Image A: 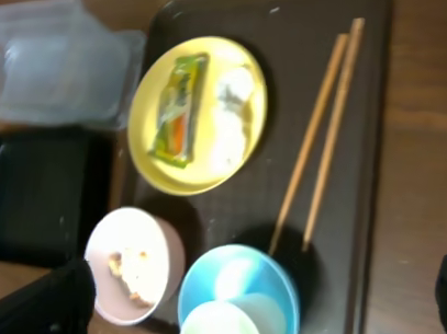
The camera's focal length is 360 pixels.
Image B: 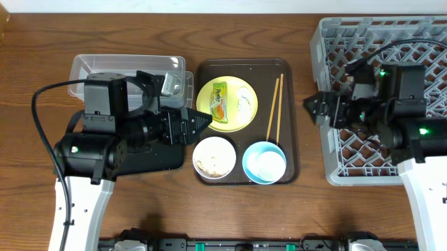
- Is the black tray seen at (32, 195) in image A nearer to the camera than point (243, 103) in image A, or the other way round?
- point (243, 103) in image A
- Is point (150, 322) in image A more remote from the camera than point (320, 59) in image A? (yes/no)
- yes
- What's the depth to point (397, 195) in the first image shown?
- 30.7 cm
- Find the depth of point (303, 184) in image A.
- 34.9 cm
